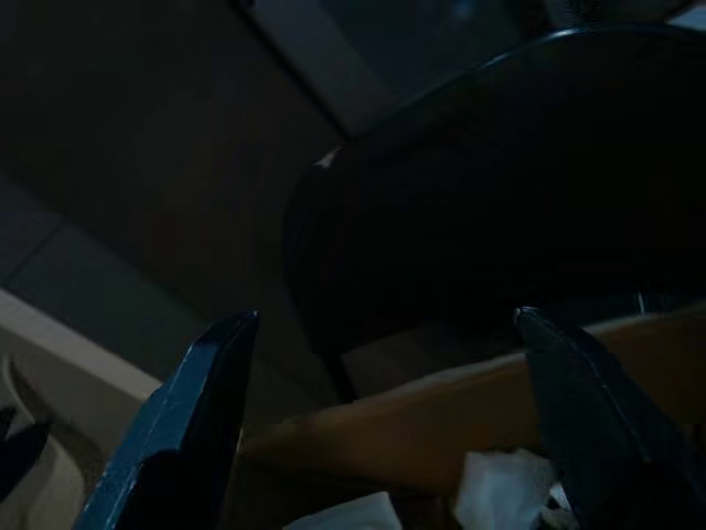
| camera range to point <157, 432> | 6.9 cm |
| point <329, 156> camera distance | 40.9 cm |
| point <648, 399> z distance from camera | 7.4 cm |
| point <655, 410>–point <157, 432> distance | 7.9 cm |
